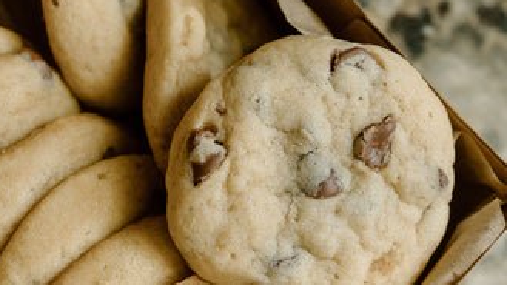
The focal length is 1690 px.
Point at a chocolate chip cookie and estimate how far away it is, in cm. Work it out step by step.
Location: (315, 177)
Opposite edges: (170, 221), (450, 137)
Apparent size = √((450 − 170)² + (221 − 137)²) = 292 px
Physical size ≈ 6.3 cm
Depth = focal length × physical size ÷ apparent size = 1690 × 6.3 ÷ 292 = 36.5 cm
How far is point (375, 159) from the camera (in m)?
0.36
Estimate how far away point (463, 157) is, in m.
0.38
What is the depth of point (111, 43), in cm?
39.7
